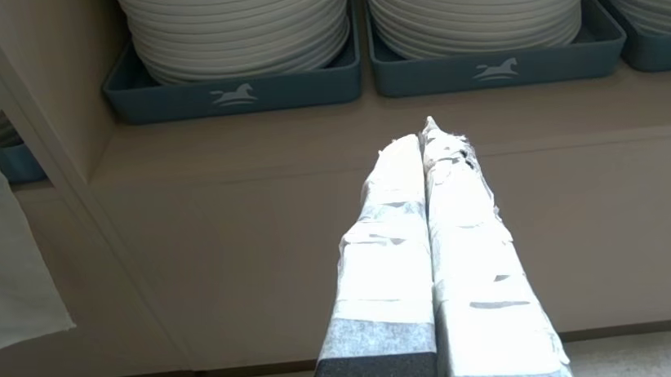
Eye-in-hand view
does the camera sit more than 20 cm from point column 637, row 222 yep
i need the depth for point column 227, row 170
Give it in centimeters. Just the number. 48.2
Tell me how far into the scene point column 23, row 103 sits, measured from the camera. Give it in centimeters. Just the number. 43.3
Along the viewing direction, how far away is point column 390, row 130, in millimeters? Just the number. 490
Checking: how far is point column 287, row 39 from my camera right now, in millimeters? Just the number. 506
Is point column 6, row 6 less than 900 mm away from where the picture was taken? yep
